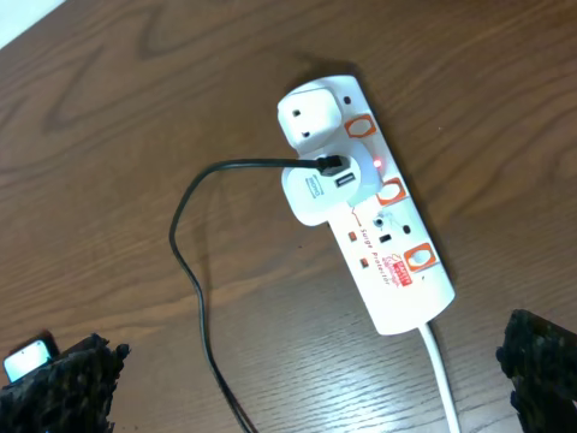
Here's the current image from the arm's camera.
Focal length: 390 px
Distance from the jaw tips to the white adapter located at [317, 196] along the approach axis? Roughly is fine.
0.19 m

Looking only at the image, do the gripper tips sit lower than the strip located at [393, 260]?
yes

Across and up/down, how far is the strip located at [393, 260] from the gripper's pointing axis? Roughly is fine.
right 0.08 m; down 0.08 m

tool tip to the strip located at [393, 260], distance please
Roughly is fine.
0.22 m

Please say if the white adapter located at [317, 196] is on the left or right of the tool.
right

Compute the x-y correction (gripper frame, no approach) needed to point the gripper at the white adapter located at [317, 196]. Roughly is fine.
right 0.02 m; down 0.03 m

